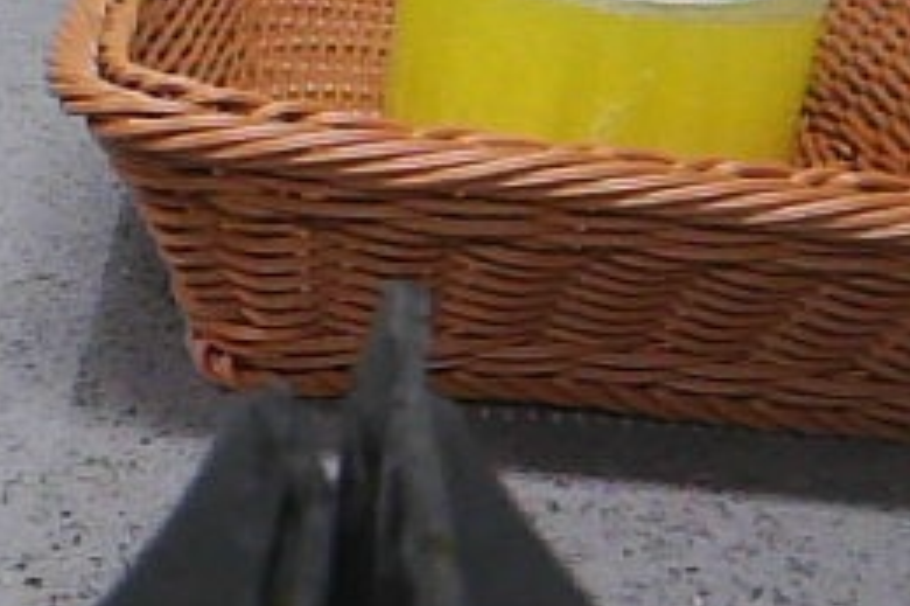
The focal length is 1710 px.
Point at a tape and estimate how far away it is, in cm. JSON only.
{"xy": [547, 26], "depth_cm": 40.4}
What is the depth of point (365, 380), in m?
0.122
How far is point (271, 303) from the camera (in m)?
0.321
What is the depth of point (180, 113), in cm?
29.1
